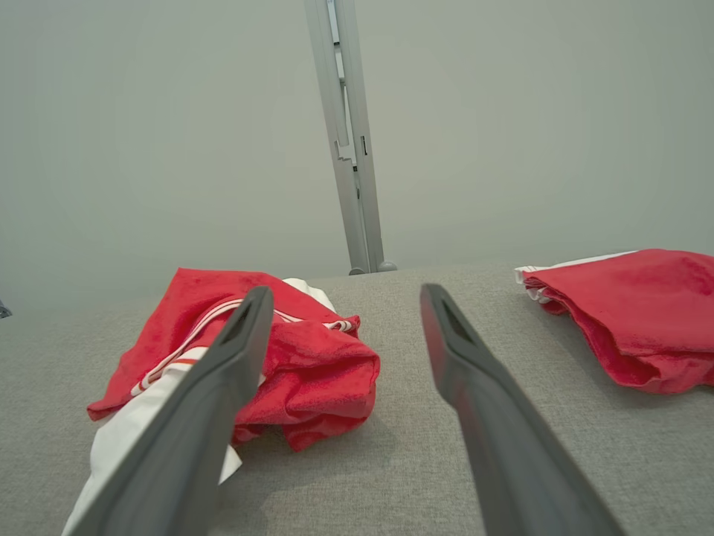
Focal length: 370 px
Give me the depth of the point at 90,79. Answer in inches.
It's 26.0 inches away.
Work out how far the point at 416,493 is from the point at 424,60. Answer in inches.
I get 25.1 inches.
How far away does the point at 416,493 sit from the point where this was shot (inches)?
About 8.5 inches from the camera.
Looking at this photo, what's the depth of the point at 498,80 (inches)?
About 24.8 inches.
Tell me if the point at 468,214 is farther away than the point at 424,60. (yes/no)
yes
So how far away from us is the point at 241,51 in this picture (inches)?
It's about 24.8 inches away.
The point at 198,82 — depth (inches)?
Close to 25.8 inches.
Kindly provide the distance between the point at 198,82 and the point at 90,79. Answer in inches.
Roughly 8.8 inches in a straight line.
